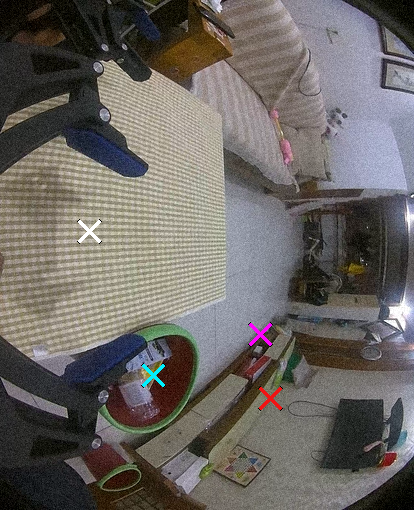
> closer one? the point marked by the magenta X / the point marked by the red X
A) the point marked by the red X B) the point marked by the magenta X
A
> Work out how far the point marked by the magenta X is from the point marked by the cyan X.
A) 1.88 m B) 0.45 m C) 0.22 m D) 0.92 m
A
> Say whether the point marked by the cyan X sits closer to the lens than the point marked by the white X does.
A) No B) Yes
A
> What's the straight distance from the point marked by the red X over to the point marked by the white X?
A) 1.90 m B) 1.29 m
A
